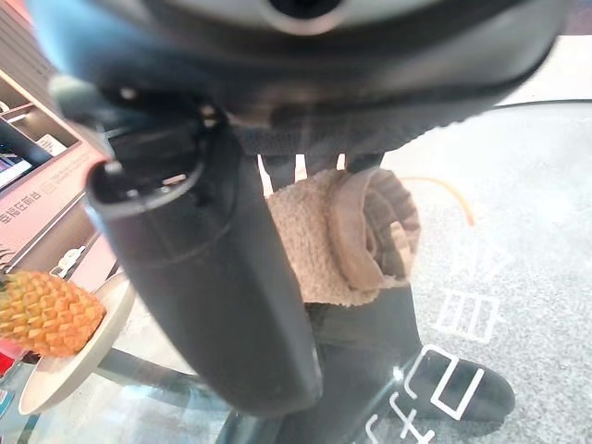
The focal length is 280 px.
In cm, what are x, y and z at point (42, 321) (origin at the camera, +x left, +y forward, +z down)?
(30.6, 33.8, 10.5)

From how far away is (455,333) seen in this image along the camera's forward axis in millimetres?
123

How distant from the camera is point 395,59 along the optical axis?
4.2 centimetres

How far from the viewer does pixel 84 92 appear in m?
0.045

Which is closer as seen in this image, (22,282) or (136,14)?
(136,14)

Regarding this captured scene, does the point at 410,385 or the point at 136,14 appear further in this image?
the point at 410,385

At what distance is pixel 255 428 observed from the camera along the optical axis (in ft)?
0.518

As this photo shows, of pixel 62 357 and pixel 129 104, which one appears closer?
pixel 129 104

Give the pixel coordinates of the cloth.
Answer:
(346, 236)

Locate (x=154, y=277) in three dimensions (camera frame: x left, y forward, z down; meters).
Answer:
(0.027, 0.053, 0.008)

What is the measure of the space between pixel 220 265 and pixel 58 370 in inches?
17.78

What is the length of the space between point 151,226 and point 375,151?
0.049 meters

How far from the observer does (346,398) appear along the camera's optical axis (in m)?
0.133

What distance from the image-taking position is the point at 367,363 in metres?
0.138

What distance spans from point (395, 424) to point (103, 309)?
438 mm

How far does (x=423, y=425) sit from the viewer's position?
107 millimetres

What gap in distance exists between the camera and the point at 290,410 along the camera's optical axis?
7.6 centimetres

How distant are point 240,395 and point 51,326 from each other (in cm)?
39.7
